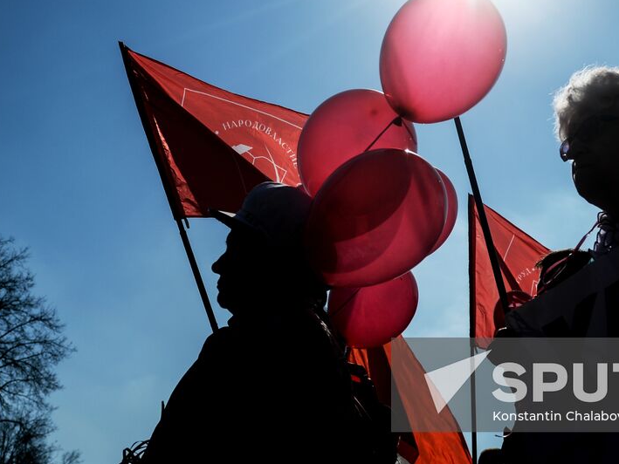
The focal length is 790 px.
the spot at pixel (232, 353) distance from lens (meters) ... 1.22
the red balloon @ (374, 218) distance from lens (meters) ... 1.33
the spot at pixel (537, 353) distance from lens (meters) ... 1.01
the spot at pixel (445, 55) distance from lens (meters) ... 1.46
